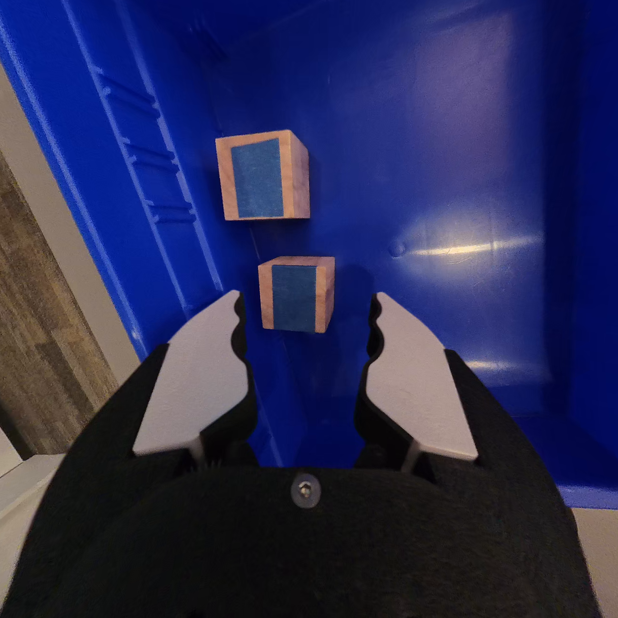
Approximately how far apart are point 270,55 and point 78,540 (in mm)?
207

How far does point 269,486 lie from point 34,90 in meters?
0.128

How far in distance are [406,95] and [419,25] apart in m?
0.028

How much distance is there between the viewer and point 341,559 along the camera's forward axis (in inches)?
1.63

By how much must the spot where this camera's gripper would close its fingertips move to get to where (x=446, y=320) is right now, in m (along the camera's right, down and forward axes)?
(0.091, 0.015, 0.025)

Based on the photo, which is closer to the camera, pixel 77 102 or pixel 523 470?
pixel 523 470

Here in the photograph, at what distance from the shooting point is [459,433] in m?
0.064

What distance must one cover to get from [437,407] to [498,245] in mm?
126

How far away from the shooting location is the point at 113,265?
0.305ft

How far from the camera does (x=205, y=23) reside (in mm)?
128

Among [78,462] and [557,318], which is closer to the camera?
[78,462]

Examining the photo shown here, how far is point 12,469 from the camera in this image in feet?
5.482

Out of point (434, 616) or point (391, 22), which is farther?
point (391, 22)

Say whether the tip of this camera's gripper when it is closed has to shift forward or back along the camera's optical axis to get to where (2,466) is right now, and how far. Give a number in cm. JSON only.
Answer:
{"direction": "forward", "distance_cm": 148.3}

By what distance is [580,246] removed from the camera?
0.454 ft

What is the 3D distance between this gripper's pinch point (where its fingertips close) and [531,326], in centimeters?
13.9

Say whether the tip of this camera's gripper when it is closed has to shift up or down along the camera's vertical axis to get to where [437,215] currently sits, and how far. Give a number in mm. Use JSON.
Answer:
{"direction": "up", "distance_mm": 46}

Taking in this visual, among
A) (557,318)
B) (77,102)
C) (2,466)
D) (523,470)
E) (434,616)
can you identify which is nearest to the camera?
(434,616)

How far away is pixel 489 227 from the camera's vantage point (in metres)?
0.147

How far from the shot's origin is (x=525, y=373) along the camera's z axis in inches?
6.67

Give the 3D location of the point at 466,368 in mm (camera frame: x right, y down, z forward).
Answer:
(50, 19, 83)

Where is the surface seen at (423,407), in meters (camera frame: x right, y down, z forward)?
(0.031, 0.027, 0.070)

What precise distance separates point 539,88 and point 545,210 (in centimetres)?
5.7

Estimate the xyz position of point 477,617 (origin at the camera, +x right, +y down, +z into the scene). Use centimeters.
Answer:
(2.4, 4.4, 3.7)

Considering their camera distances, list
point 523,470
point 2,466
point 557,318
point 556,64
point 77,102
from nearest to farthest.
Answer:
1. point 523,470
2. point 77,102
3. point 556,64
4. point 557,318
5. point 2,466

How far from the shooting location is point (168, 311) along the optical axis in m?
0.112

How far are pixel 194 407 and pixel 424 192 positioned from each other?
156 mm
